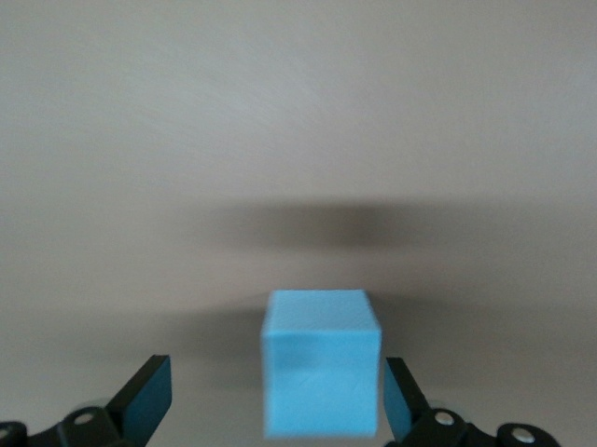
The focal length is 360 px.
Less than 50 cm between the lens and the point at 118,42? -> yes
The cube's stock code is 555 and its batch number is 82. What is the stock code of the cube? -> Its stock code is 555.
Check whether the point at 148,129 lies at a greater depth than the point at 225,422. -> no
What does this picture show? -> A light blue block sits on a plain greyish surface between the two black-and-blue fingers of a gripper.
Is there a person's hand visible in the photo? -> No, there is no hand in view.
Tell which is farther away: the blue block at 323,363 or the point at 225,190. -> point at 225,190
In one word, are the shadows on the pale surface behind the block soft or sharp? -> Soft
